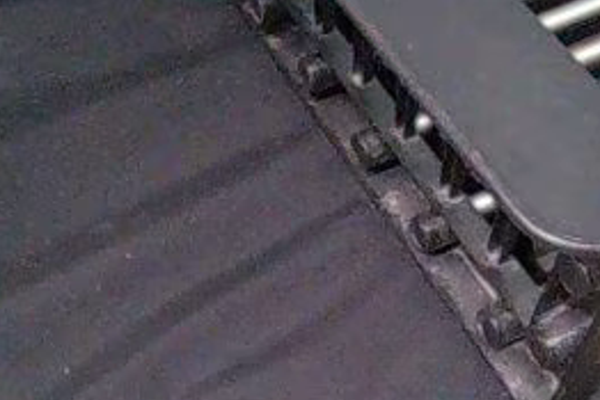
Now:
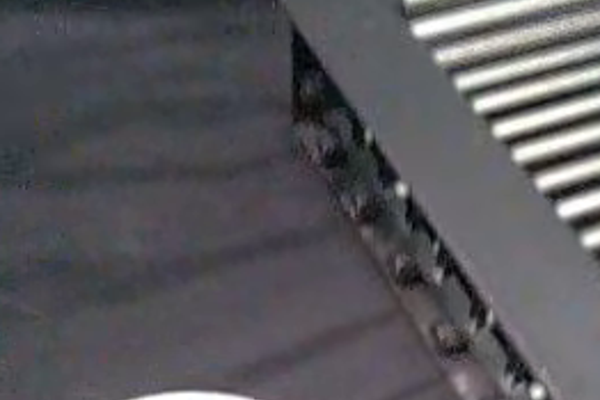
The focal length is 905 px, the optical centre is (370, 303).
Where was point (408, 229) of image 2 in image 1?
[321, 30]
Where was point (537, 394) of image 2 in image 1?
[481, 204]
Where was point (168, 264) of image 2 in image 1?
[42, 95]
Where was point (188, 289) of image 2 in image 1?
[68, 122]
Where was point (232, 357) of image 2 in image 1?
[124, 195]
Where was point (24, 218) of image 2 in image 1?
out of view
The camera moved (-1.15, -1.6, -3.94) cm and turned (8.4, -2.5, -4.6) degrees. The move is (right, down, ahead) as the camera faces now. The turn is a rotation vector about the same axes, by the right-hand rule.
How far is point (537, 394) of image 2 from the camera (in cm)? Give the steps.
Same point in image 1: (481, 204)
Lens distortion: small
With the camera's turn undone = (481, 204) rotated by (-8.4, 2.5, 4.6) degrees = (523, 348)
Disparity in y = 348 - 394 = -46 px
Pixels from centre = 348 - 303 = 45 px
Depth = (focal length · move down - pixels from centre · move ahead) / disparity = (905 · (-1.6) - 45 · (-3.94)) / (-46) = (-1448 - (-177.3)) / (-46) = -1270.7 / (-46) = 27.6 cm
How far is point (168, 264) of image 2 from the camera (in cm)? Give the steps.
Same point in image 1: (42, 95)
Lens distortion: small
With the camera's turn undone = (42, 95) rotated by (-8.4, 2.5, 4.6) degrees = (105, 210)
Disparity in x = 105 - 168 = -63 px
Pixels from centre = 105 - 370 = -265 px
Depth = (focal length · move right - pixels from centre · move ahead) / disparity = (905 · (-1.15) - (-265) · (-3.94)) / (-63) = (-1040.75 - 1044.1) / (-63) = -2084.85 / (-63) = 33.1 cm
